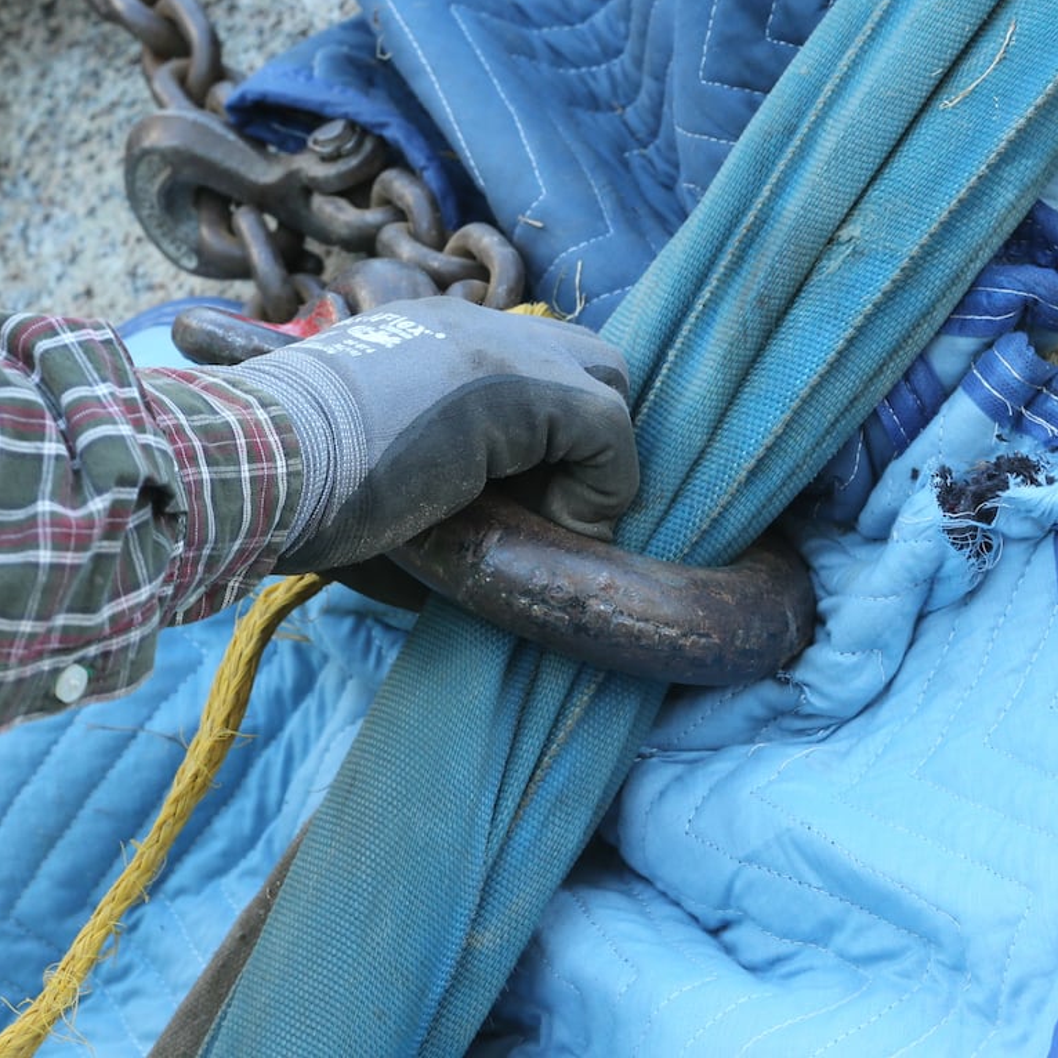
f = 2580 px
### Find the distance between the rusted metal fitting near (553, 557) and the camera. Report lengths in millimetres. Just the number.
894

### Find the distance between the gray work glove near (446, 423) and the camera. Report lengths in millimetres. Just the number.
866

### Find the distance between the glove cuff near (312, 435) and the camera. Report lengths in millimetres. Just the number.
846

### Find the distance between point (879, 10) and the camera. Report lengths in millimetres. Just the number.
921

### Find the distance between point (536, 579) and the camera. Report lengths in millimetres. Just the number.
890

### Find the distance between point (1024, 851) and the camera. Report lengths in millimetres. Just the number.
851

